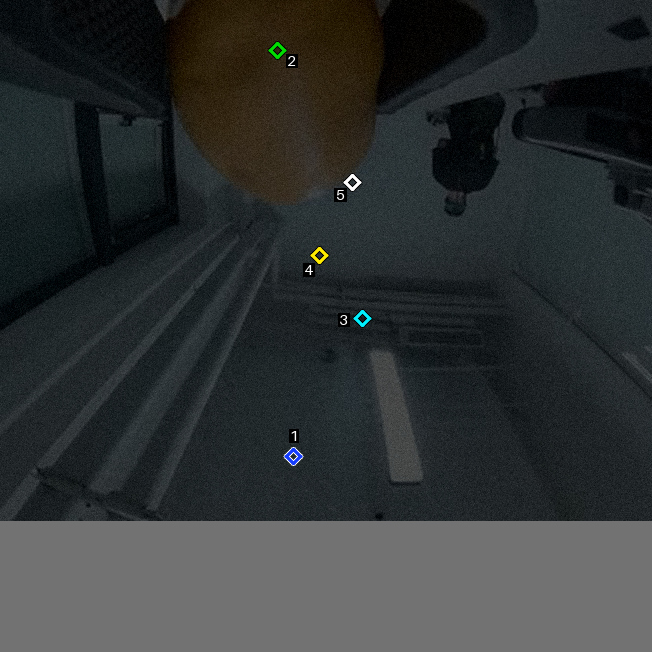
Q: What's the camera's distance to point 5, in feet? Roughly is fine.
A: 11
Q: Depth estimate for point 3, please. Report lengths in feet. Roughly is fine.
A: 12
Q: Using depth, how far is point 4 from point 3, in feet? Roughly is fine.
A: 3
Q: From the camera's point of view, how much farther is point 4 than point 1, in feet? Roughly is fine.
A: 5
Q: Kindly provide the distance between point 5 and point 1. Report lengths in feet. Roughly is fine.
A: 9
